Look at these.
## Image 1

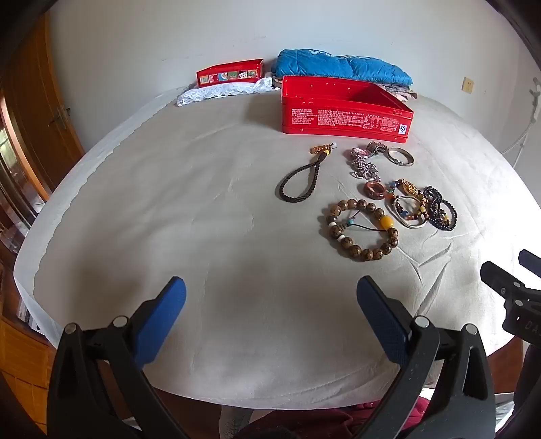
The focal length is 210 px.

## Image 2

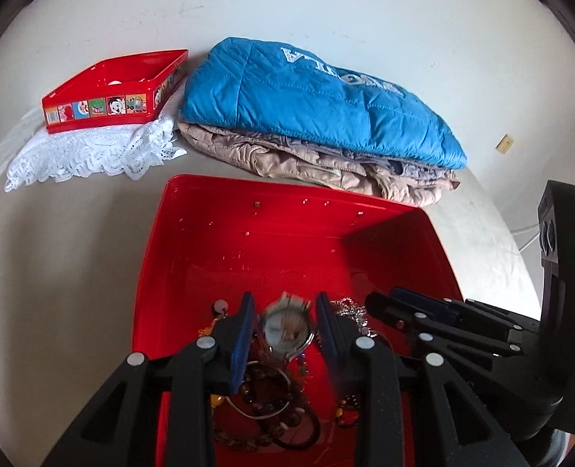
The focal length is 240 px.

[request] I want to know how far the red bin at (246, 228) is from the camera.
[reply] Approximately 22.4 cm.
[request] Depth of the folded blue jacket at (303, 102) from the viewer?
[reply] Approximately 25.8 cm.
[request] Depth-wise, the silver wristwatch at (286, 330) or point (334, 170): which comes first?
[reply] The silver wristwatch at (286, 330).
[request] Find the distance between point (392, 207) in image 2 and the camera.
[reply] Approximately 22.4 cm.
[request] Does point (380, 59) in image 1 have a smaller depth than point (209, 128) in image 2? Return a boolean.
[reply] False
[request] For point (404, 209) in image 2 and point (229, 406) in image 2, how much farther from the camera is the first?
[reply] Approximately 9.4 cm.
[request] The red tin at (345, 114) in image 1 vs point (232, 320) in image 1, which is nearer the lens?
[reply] Point (232, 320) in image 1.
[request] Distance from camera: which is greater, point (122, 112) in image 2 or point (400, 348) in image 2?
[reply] Point (122, 112) in image 2.
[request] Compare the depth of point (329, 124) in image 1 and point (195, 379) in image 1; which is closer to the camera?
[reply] Point (195, 379) in image 1.
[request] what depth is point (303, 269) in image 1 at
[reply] Approximately 17.6 cm.
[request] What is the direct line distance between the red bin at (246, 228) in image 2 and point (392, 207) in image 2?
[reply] Approximately 14.9 cm.
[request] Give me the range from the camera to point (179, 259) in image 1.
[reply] Approximately 18.8 cm.
